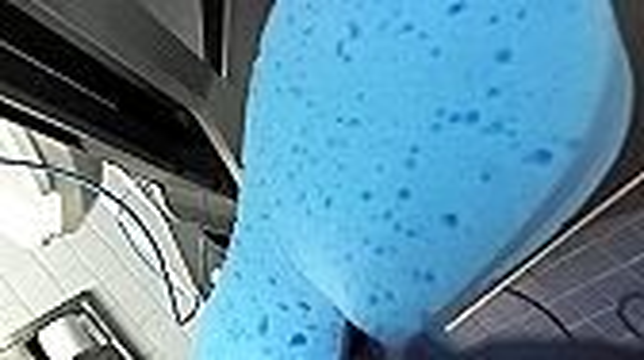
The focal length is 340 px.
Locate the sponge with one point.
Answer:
(412, 162)

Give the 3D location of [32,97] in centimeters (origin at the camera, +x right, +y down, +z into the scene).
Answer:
(-13.3, -4.0, 15.7)

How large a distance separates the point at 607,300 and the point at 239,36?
726 millimetres

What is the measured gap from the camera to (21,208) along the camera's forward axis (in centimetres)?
54.3

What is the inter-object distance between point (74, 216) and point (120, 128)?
0.483 meters

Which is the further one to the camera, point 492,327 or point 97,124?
point 492,327

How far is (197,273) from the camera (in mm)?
514

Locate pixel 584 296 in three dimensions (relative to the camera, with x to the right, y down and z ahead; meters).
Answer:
(0.484, 0.203, 0.591)

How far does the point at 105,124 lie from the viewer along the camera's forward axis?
18.5 cm

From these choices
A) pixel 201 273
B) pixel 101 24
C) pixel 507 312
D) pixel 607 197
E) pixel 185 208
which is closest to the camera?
pixel 101 24

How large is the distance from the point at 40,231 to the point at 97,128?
527 mm

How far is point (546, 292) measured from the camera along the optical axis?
62.6cm

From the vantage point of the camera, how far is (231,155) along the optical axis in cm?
24.3

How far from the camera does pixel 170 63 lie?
0.662 feet

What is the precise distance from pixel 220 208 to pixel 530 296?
0.637m

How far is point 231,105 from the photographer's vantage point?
0.801ft

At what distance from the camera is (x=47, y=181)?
50.8 cm

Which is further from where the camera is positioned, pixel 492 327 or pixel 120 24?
pixel 492 327
